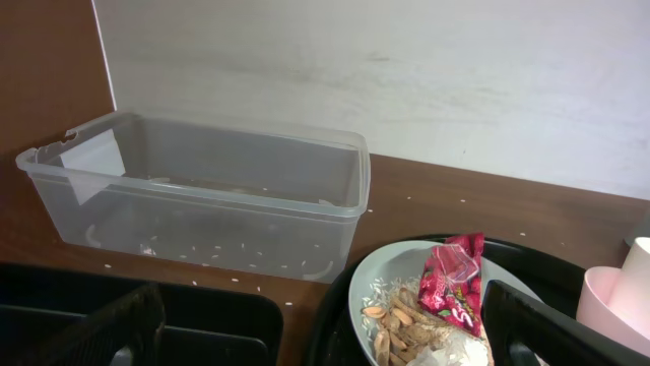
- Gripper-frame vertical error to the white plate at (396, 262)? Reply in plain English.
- Go 15.5 cm down.
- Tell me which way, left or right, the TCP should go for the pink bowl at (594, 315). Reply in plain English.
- I'd say right.
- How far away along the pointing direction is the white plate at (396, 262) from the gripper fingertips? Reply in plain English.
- Roughly 20.4 cm ahead of the tips.
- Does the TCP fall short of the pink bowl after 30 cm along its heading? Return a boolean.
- false
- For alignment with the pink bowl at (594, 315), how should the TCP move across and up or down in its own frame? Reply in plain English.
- It's 22.1 cm right and 14.3 cm down in the gripper's frame.
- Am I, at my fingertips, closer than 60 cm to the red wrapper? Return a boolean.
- true
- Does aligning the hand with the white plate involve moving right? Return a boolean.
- true
